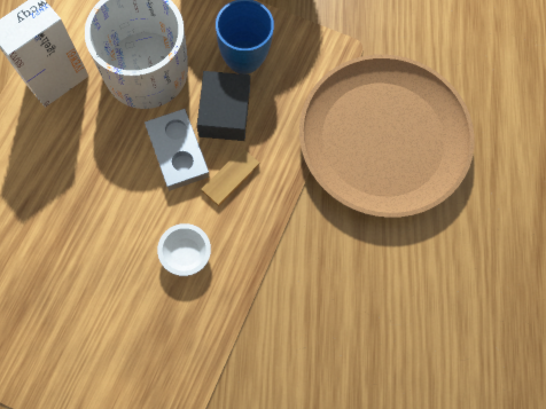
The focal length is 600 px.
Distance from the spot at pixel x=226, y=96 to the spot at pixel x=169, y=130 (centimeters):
6.9
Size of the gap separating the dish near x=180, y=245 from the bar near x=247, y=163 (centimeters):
3.4
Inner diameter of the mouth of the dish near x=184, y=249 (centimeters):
4.2
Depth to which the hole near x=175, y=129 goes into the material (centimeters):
0.7
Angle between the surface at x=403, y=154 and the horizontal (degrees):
0
